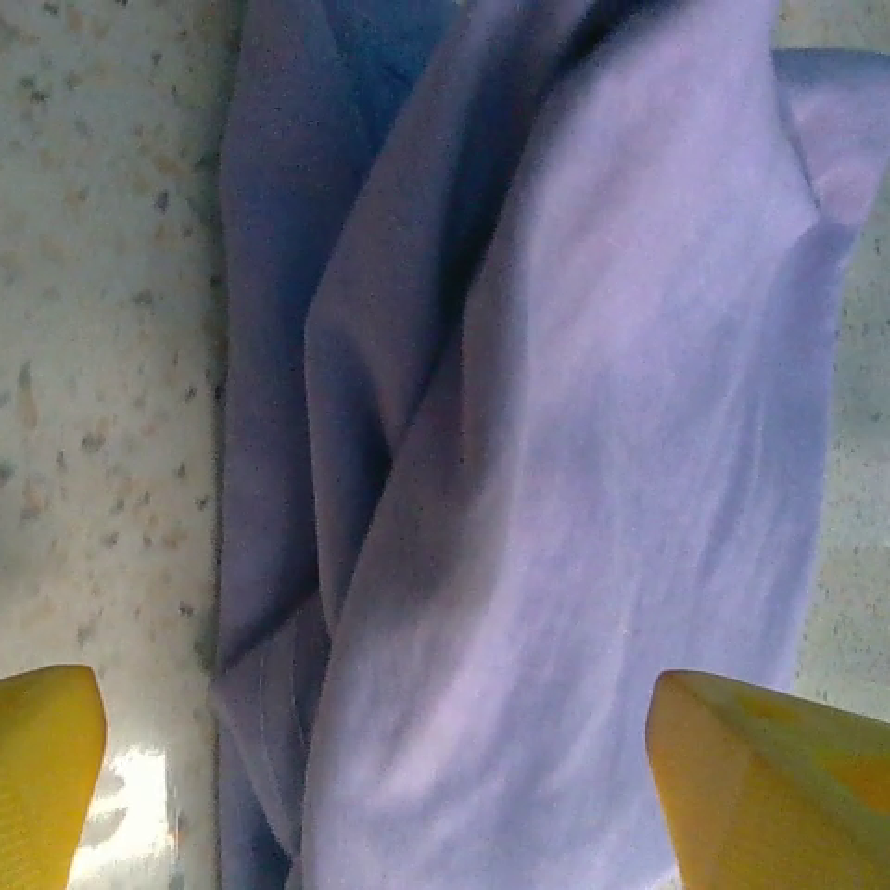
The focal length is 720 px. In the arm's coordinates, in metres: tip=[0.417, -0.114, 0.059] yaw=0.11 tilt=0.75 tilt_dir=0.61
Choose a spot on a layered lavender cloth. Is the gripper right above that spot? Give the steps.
Layered lavender cloth: at (584, 464)
Spot straight below the gripper: (228, 618)
Offset right in the picture ≈ 0.052 m
Offset up in the picture ≈ 0.025 m
Picture right, in the arm's axes = (cos(yaw), sin(yaw)) = (cos(0.11), sin(0.11)) = (0.994, 0.110)
Picture up, in the arm's axes = (-sin(yaw), cos(yaw)) = (-0.110, 0.994)
Move = offset right · picture right + offset up · picture up = 0.052 · (0.994, 0.110) + 0.025 · (-0.110, 0.994) = (0.049, 0.031) m
Goal = tip + move = (0.417, -0.114) + (0.049, 0.031) = (0.466, -0.083) m
Distance to move = √(0.049² + 0.031²) = 0.058 m
Lined up (within 0.02 m)? 0.058 ≥ 0.02, so no
